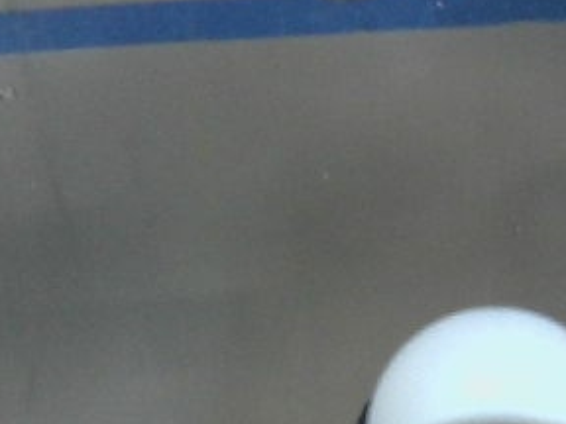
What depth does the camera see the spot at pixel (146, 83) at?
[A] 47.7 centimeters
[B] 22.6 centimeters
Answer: B
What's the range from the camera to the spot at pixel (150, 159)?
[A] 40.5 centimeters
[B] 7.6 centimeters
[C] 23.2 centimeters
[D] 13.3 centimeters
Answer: C
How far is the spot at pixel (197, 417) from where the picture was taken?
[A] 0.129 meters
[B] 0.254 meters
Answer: B
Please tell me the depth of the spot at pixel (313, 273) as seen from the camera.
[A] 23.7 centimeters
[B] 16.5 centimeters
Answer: A
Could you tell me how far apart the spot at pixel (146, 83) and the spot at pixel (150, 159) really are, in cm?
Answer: 1.9 centimeters.
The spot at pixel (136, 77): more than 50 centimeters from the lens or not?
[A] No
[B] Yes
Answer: A
